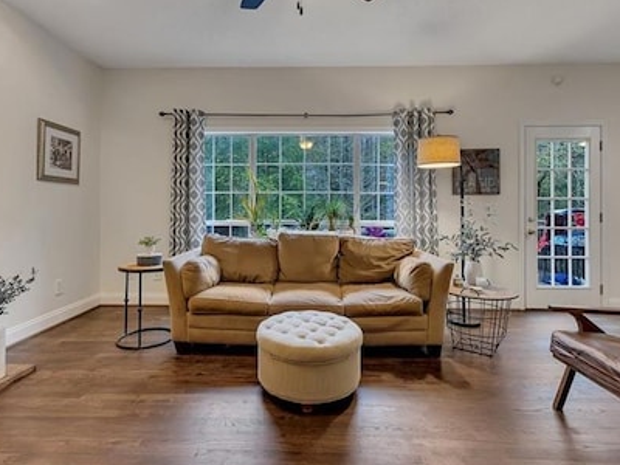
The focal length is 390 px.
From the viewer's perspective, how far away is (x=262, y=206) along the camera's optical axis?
4.45 metres

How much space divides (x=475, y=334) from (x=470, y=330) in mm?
80

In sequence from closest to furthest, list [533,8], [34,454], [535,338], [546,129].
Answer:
[34,454] → [533,8] → [535,338] → [546,129]

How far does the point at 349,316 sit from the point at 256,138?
8.02 feet

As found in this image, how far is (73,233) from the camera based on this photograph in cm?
397

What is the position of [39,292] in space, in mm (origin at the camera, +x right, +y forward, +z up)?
(-2409, 3510, -516)

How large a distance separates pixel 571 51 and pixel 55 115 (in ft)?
16.7

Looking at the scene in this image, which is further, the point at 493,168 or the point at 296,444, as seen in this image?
the point at 493,168

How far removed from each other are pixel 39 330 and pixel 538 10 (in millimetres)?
4930

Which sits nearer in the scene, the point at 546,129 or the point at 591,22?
the point at 591,22

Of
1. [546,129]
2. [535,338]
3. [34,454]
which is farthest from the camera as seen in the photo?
[546,129]

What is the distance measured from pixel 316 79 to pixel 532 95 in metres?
2.38

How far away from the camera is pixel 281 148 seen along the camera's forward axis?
451 centimetres

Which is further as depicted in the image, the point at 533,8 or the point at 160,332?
the point at 160,332

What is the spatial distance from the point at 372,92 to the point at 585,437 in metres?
3.50

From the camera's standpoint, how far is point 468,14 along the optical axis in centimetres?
308

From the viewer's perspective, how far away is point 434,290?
3024 millimetres

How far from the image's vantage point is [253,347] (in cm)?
319

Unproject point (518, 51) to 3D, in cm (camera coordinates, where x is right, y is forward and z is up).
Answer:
(209, 387, 183)

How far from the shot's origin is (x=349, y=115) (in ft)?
14.3

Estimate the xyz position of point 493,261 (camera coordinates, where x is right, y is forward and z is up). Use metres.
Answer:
(2.01, 4.42, -0.29)

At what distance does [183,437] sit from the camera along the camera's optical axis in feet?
6.64

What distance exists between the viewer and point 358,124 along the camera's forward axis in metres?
4.37
